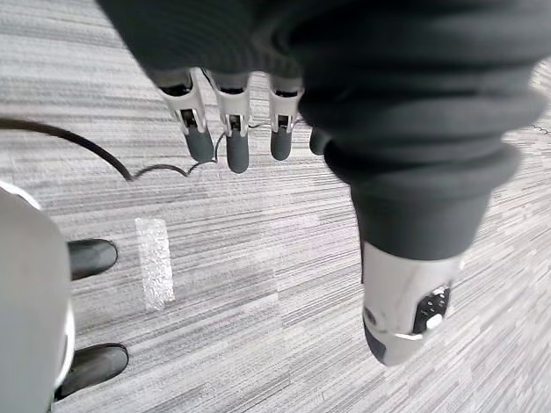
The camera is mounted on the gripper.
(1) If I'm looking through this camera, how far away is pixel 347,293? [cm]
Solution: Around 81.8 centimetres.
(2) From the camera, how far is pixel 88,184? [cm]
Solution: Around 51.0 centimetres.
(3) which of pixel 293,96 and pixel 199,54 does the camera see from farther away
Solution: Pixel 293,96.
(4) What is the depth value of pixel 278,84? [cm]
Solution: Around 12.6 centimetres.
